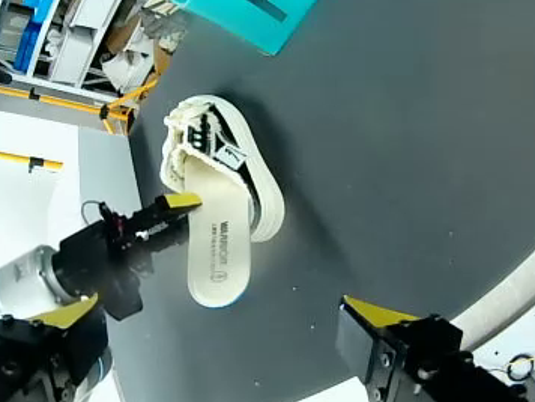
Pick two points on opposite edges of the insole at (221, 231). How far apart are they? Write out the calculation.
Actual size ≈ 6.8 cm
Edge pixels: (189, 233), (248, 231)
Size in the image = √((248 - 189)² + (233 - 231)²) = 59 px
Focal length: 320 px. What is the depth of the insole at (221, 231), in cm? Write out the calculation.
Depth = focal length · actual size / size in the image = 320 · 6.8 / 59 = 36.9 cm
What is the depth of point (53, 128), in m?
2.083
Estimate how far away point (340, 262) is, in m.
0.307
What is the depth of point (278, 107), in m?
0.399
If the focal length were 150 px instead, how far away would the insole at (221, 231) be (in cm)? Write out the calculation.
Depth = focal length · actual size / size in the image = 150 · 6.8 / 59 = 17.3 cm
